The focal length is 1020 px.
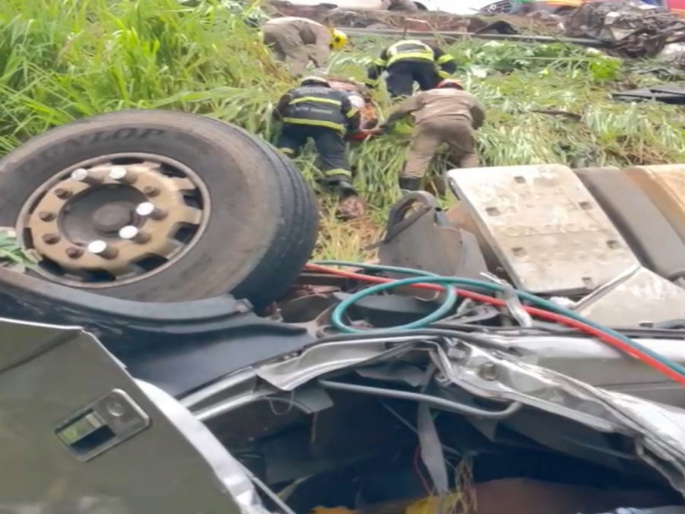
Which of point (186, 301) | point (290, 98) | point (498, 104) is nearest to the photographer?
point (186, 301)

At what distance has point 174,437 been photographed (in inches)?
57.8

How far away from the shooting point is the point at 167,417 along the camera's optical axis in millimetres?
1473

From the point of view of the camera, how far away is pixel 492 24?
28.5 ft

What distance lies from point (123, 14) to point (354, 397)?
3541 millimetres

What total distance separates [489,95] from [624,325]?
404 centimetres

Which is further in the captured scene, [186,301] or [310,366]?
[186,301]

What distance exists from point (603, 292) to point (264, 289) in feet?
2.81

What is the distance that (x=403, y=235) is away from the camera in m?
2.87

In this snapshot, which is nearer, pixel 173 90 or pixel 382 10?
pixel 173 90

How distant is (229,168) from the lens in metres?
2.58

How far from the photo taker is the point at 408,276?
2712 millimetres

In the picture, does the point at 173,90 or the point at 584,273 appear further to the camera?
the point at 173,90

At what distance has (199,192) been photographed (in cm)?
259

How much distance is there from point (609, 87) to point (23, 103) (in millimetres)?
4100

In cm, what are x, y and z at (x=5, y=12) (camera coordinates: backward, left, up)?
(-499, 162, 118)

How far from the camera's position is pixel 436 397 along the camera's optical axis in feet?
6.11

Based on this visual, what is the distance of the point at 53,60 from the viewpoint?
16.0ft

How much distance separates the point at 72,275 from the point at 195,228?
317 millimetres

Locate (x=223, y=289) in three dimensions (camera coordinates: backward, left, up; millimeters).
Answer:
(-2375, 276, -76)

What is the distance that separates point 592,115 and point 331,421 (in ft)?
14.1

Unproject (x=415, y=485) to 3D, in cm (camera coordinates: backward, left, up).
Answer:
(-226, -16, -51)

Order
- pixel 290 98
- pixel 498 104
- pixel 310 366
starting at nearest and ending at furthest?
pixel 310 366
pixel 290 98
pixel 498 104
